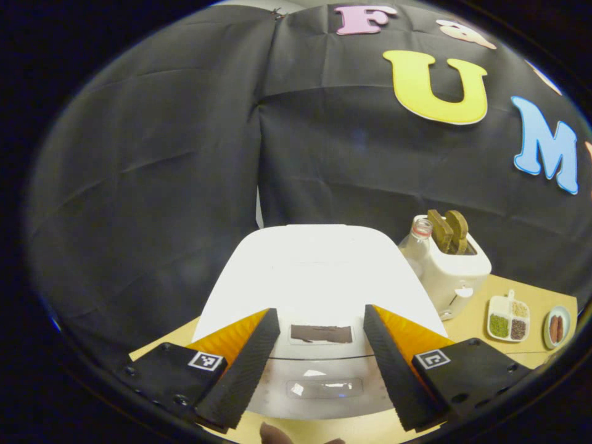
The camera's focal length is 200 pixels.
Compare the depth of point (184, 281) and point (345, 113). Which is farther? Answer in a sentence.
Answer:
Comparing point (345, 113) and point (184, 281), the more distant object is point (184, 281).
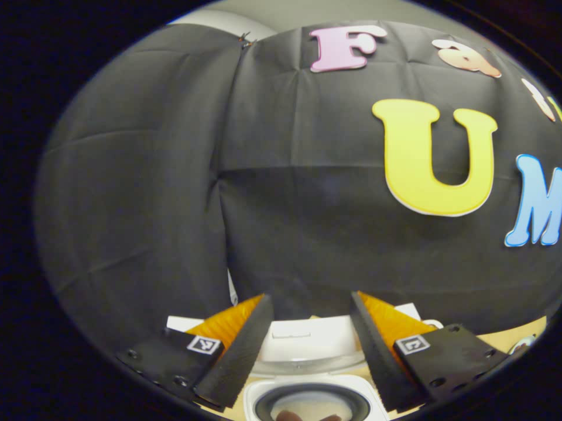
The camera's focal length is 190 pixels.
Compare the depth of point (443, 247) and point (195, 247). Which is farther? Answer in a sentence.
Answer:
Comparing point (195, 247) and point (443, 247), the more distant object is point (195, 247).
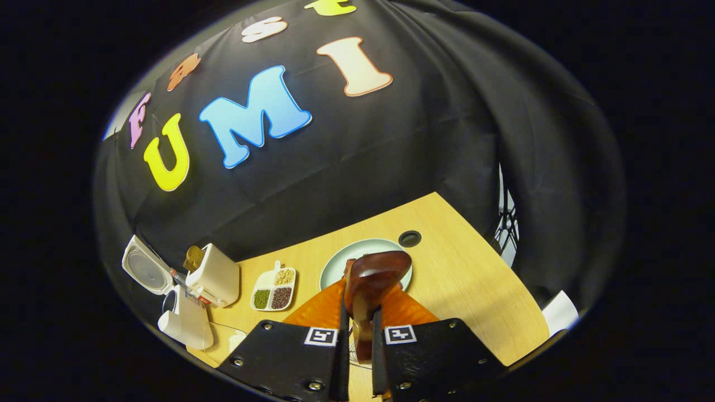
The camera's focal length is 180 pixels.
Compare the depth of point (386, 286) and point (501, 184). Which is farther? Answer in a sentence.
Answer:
Comparing point (501, 184) and point (386, 286), the more distant object is point (501, 184).
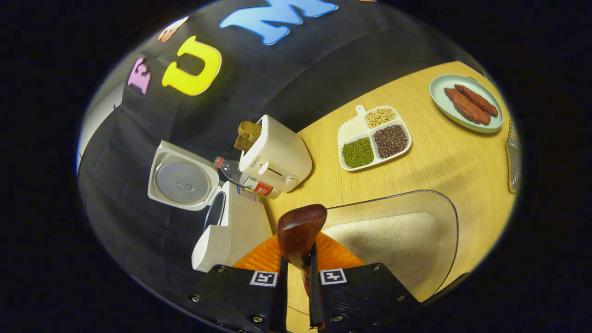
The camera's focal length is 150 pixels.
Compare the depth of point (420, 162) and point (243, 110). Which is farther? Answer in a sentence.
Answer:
Comparing point (243, 110) and point (420, 162), the more distant object is point (243, 110).
